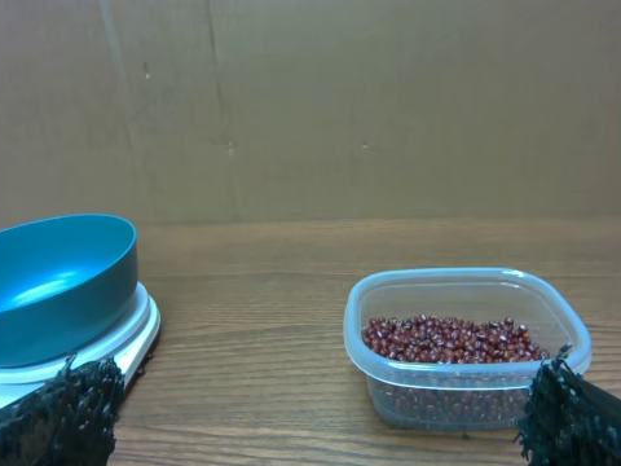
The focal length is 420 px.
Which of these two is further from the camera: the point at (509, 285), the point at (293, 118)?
the point at (293, 118)
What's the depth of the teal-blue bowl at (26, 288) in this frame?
41.3 cm
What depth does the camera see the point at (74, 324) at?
32.0 cm
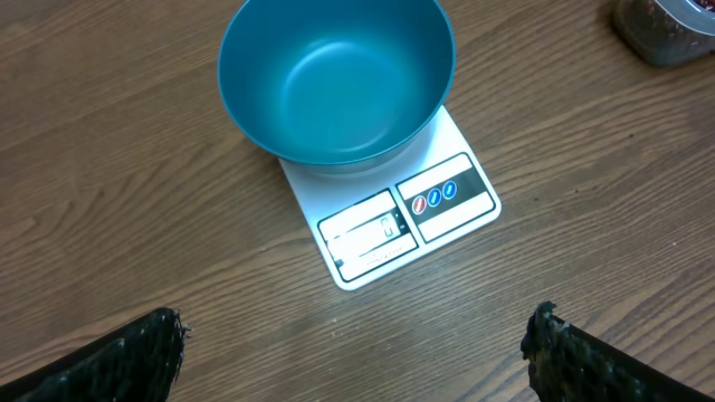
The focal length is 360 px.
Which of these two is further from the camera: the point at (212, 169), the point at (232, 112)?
the point at (212, 169)
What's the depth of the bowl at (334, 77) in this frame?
31.7 cm
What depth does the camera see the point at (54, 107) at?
38.0 cm
